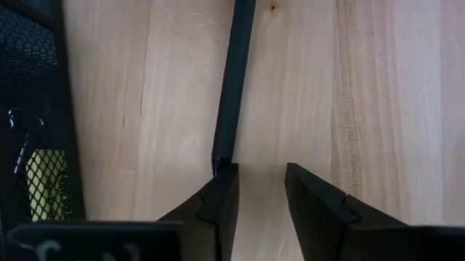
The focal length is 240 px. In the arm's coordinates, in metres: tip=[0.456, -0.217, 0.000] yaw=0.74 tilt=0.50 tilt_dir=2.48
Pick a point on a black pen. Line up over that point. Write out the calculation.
Black pen: at (234, 80)
Where the gripper would land: (256, 173)
Offset right in the picture ≈ -0.008 m
Offset up in the picture ≈ 0.041 m
Picture right, in the arm's axes = (cos(yaw), sin(yaw)) = (cos(0.74), sin(0.74)) = (0.738, 0.674)
Picture up, in the arm's axes = (-sin(yaw), cos(yaw)) = (-0.674, 0.738)
Move = offset right · picture right + offset up · picture up = -0.008 · (0.738, 0.674) + 0.041 · (-0.674, 0.738) = (-0.034, 0.025) m
New position = tip + move = (0.456, -0.217) + (-0.034, 0.025) = (0.422, -0.192) m
Distance to move = √((-0.034)² + 0.025²) = 0.042 m
Already lined up (within 0.02 m)? 0.042 ≥ 0.02, so no
